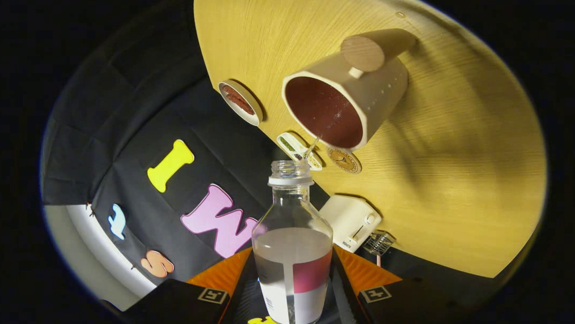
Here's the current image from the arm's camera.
**The white-and-green flat tag seen at (298, 151) is how far from the camera (cm)?**
approximately 56.4 cm

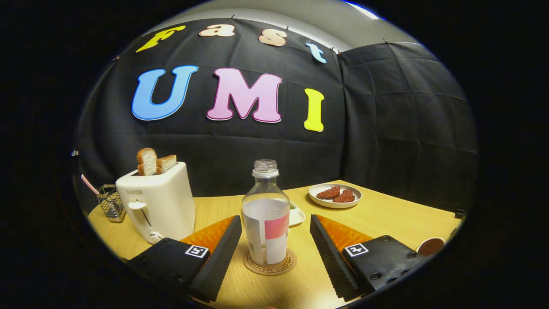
**The white plate seen at (335, 195) is how far from the camera (cm)?**
approximately 47.9 cm

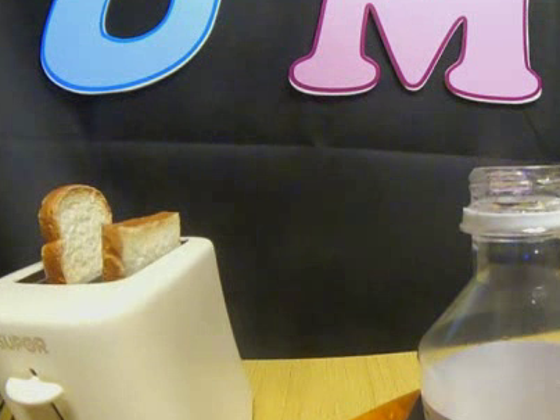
**The bottle seen at (523, 399) is how far from the camera (cm)?**
approximately 8.7 cm

